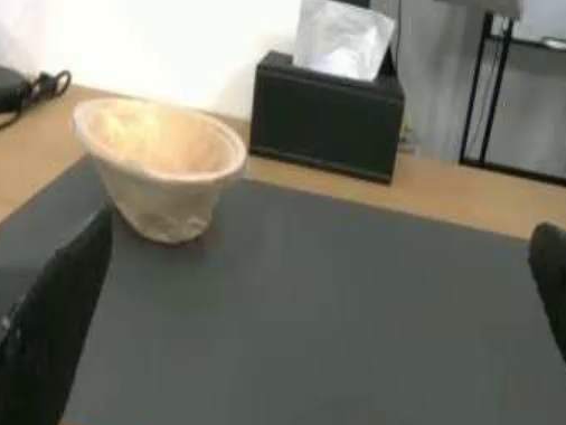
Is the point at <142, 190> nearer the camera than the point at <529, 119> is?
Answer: yes
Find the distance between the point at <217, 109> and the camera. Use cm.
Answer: 91.5 cm
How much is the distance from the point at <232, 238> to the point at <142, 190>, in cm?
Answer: 11.0 cm
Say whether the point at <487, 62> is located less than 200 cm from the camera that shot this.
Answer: no
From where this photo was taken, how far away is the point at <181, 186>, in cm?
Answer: 43.7 cm
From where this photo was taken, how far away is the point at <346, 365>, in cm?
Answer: 39.3 cm
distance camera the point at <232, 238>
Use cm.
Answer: 53.2 cm
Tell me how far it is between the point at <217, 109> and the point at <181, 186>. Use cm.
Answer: 49.2 cm
